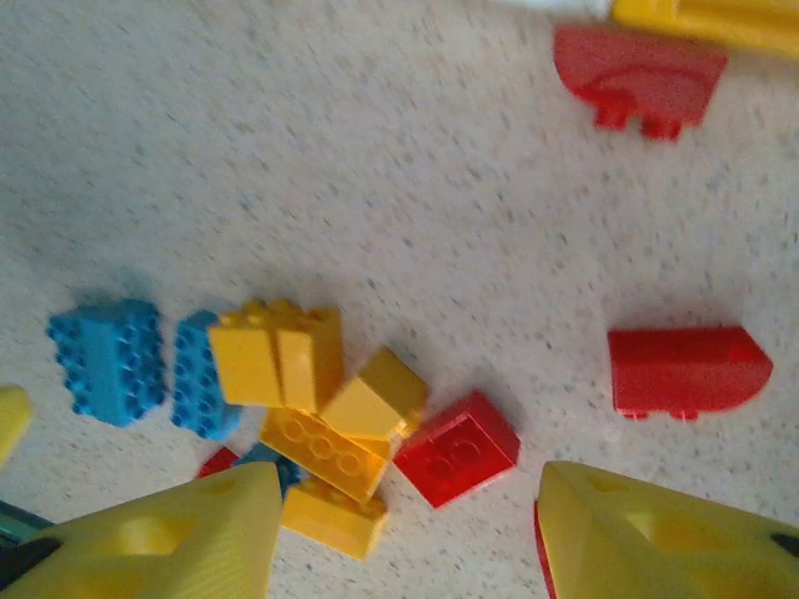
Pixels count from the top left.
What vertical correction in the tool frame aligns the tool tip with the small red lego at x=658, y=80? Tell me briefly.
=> 6.8 cm up in the wrist view.
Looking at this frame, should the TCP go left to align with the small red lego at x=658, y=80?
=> no
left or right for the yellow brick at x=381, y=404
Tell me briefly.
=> Hmm, left.
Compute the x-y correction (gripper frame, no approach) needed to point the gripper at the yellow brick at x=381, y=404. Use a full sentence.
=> It's 1.0 cm left and 5.6 cm down in the gripper's frame.
